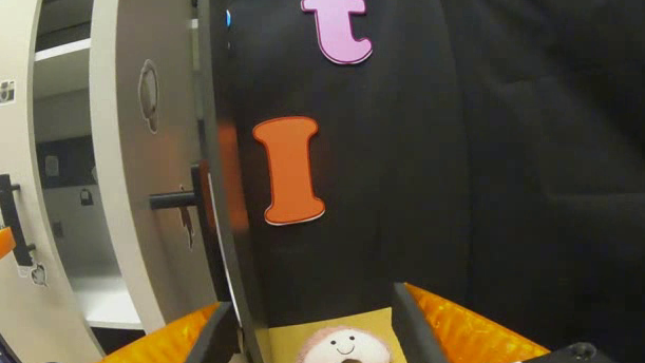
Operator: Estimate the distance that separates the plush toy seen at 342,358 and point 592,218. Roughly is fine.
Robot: Roughly 0.41 m.
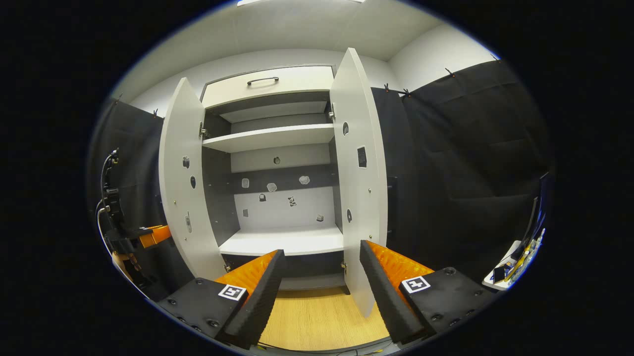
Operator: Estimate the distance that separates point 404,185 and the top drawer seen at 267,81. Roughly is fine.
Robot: Roughly 0.63 m.
